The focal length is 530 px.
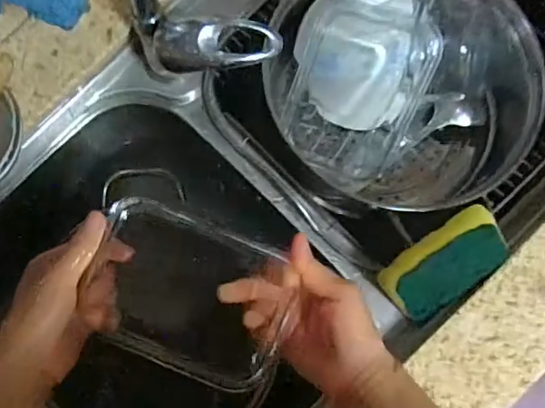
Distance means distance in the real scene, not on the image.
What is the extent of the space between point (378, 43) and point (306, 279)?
0.254 meters

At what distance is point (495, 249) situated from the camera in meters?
0.501

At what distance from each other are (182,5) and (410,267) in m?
0.347

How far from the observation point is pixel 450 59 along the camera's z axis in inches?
24.28

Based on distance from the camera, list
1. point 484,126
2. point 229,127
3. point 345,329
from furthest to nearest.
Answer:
point 484,126, point 229,127, point 345,329

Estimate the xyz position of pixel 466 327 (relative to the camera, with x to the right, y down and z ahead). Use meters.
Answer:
(0.170, 0.112, 0.494)

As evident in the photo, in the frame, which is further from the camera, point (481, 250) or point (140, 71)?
point (140, 71)

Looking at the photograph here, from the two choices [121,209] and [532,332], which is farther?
[532,332]

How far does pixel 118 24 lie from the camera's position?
531 mm

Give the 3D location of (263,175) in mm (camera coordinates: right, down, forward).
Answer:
(-11, -28, 545)

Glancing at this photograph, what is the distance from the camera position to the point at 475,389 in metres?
0.481

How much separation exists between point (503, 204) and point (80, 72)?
17.05 inches

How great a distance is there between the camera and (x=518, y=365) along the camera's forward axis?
0.490 meters

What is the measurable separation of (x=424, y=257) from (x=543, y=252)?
0.365 feet

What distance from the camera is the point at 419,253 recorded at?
488 mm

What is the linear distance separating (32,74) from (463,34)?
0.445 metres

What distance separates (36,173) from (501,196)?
470 millimetres

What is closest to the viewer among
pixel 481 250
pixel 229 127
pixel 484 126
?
pixel 481 250

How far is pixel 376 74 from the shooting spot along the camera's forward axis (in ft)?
1.796

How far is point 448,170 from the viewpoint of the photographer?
2.052 ft

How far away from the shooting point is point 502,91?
1.982ft

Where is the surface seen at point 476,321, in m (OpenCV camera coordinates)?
(0.179, 0.106, 0.497)

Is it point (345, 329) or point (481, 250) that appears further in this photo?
point (481, 250)
